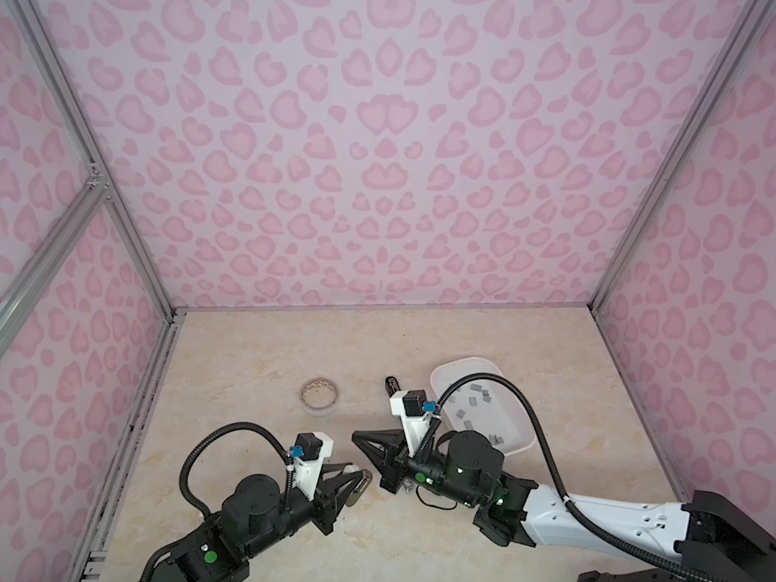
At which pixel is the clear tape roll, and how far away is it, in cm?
(320, 393), 105.5 cm
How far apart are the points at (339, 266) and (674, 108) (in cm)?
76.7
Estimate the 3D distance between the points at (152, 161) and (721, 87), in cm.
110.2
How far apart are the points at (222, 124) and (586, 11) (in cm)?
68.3
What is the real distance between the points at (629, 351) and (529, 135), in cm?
60.5
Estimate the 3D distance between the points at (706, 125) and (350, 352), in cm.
86.1
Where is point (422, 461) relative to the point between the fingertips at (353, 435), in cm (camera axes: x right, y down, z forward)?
9.7, 1.9, -9.1
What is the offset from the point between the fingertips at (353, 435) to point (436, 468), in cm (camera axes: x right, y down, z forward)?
11.9, 3.2, -7.6
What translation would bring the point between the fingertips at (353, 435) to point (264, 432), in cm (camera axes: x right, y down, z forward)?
-11.7, -2.7, -12.3
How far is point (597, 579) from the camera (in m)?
0.659
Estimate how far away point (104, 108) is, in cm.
86.6
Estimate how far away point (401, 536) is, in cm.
85.3
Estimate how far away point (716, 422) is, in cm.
87.4
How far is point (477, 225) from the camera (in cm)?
107.5
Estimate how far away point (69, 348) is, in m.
0.886
